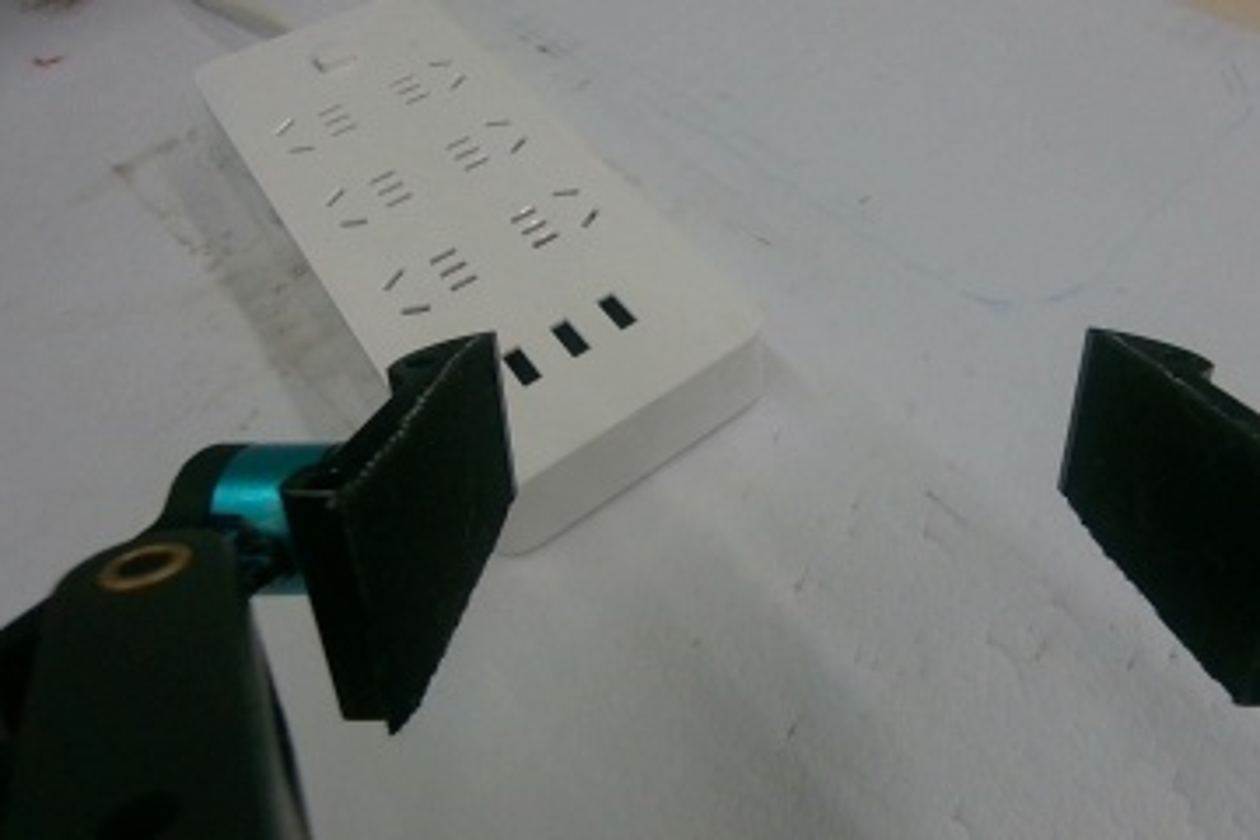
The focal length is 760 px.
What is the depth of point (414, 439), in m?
0.085
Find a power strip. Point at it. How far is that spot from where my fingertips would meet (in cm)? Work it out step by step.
Where the fingertips would meet: pixel (787, 463), depth: about 11.2 cm
Power strip: pixel (467, 225), depth: about 21.3 cm
Forward = object depth - fingertip depth = 21.3 - 11.2 = 10.1 cm
Right of the fingertips: about -8.2 cm
Down from the fingertips: about -6.1 cm
Distance = sqrt(forward^2 + right^2 + down^2) = sqrt(10.1^2 + (-8.2)^2 + (-6.1)^2) = 14.4 cm
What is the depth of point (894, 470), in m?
0.200
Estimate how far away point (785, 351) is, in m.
0.223
